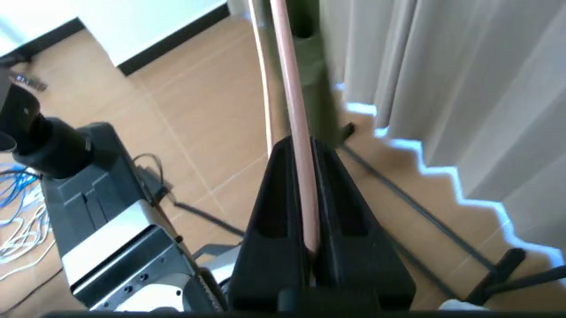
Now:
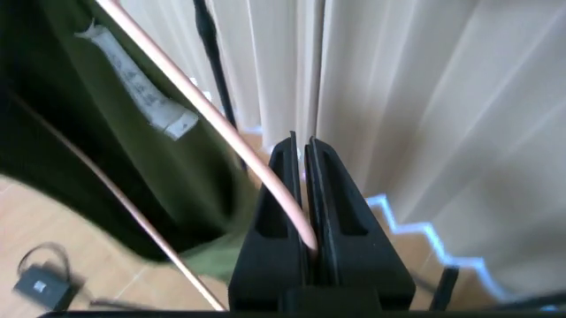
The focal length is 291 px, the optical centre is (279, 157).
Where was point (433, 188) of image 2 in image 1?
[514, 157]
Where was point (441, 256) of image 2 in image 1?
[509, 236]
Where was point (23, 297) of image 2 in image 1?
hidden
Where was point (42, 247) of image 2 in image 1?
[145, 155]
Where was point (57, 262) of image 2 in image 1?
[155, 168]
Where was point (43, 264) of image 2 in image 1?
[146, 167]
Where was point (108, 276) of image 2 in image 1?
[190, 188]
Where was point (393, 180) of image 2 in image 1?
[469, 145]
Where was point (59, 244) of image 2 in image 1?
[157, 156]
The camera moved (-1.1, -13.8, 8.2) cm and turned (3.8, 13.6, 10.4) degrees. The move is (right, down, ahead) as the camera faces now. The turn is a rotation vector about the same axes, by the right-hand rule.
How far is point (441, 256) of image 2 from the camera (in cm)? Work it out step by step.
In image 1: (509, 236)
Lens distortion: small
Without the rotation = (509, 236) rotated by (-3.8, -13.6, -10.4) degrees = (426, 212)
Parallax in y = 212 - 256 = -44 px
Pixels from centre = 212 - 157 = 55 px
Depth = (focal length * move down - pixels from centre * move ahead) / parallax = (291 * (-13.8) - 55 * 8.2) / (-44) = (-4015.8 - 451) / (-44) = -4466.8 / (-44) = 101.5 cm
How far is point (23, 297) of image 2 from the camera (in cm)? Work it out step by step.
In image 1: hidden, so can't triangulate
Estimated depth ~ 108.7 cm
